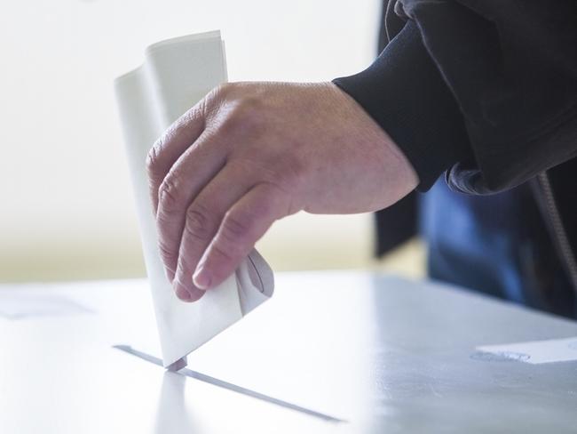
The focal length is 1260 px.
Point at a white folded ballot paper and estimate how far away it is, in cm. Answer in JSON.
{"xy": [141, 127], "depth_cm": 77.1}
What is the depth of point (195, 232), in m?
0.70
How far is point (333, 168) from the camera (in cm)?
68.9
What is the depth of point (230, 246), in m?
0.69
